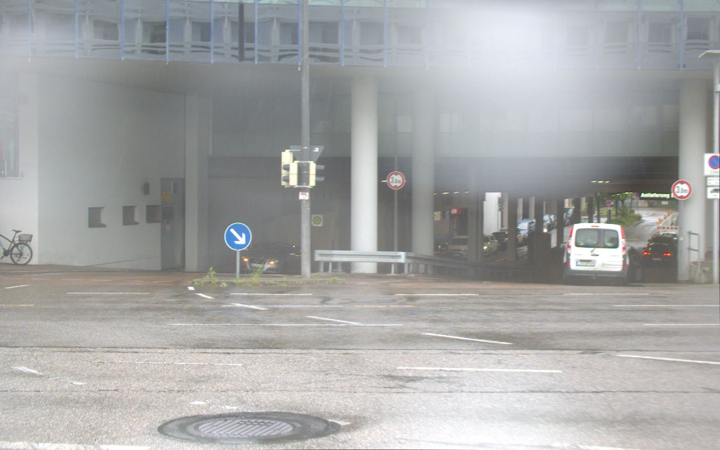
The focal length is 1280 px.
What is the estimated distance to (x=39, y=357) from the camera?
1290cm

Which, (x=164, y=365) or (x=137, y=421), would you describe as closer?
(x=137, y=421)

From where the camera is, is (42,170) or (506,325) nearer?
(506,325)

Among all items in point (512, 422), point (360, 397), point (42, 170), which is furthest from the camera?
point (42, 170)

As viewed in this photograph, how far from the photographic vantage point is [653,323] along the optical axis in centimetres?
1585

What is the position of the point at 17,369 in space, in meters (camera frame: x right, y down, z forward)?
(-3.12, 1.36, 11.80)

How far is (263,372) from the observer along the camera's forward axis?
1146 cm

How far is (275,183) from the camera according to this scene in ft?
187

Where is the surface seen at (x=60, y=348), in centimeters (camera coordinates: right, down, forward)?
(-317, 135, 1372)

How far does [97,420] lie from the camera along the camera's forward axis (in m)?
9.16

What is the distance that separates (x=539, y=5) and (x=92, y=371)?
26.6 meters

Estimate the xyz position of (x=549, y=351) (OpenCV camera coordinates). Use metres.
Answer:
(1.97, 1.34, 13.21)

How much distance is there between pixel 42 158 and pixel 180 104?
32.2ft

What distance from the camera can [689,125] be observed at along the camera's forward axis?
146 feet

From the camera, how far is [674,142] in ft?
146

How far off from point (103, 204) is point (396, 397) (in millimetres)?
33039

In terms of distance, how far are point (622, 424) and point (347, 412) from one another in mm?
1953

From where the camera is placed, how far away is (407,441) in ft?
27.2

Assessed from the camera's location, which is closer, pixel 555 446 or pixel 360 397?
pixel 555 446

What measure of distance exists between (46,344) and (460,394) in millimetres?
5703

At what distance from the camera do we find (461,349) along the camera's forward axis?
43.8ft

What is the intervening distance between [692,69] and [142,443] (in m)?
30.6

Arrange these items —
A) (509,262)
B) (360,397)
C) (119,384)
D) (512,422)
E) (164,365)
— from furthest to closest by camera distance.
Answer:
(509,262) → (164,365) → (119,384) → (360,397) → (512,422)
